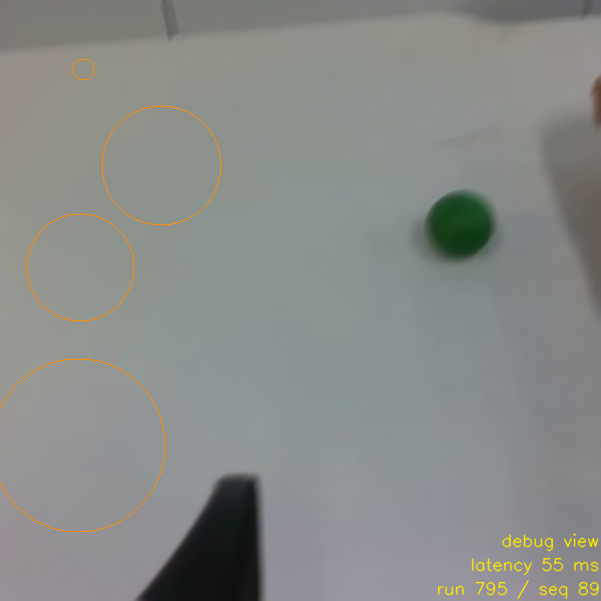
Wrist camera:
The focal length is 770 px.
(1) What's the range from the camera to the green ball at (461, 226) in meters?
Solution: 0.505 meters
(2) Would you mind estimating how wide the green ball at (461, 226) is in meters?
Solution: 0.044 meters
